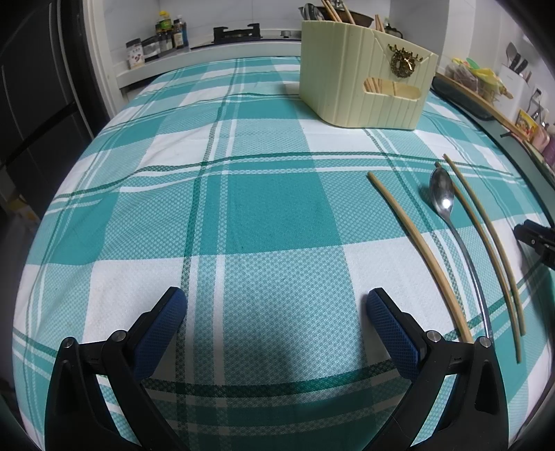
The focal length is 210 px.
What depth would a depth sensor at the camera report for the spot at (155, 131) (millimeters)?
228 mm
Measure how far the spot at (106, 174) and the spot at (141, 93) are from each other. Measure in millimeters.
372 mm
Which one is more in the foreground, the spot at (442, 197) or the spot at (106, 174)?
the spot at (442, 197)
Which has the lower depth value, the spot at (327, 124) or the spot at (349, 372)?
the spot at (349, 372)
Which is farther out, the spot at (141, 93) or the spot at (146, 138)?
the spot at (141, 93)
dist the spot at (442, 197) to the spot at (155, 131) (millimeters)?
330 mm
